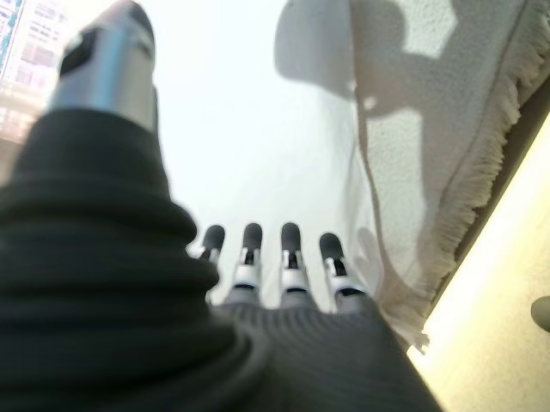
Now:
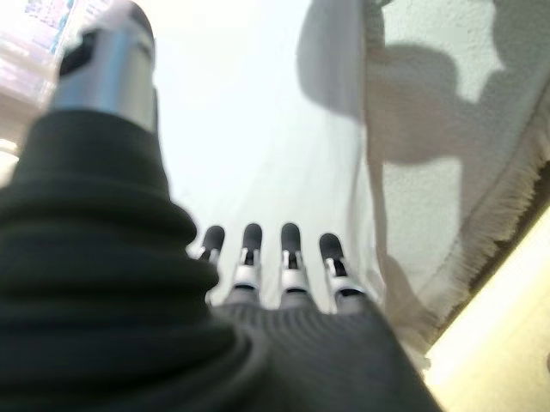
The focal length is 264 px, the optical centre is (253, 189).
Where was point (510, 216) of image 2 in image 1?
[484, 181]
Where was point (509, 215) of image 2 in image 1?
[483, 181]
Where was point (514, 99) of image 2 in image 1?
[476, 68]
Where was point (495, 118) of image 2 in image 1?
[460, 87]
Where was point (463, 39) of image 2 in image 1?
[422, 14]
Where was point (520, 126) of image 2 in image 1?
[484, 93]
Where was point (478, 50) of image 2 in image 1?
[437, 23]
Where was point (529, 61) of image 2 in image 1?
[486, 29]
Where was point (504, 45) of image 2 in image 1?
[461, 16]
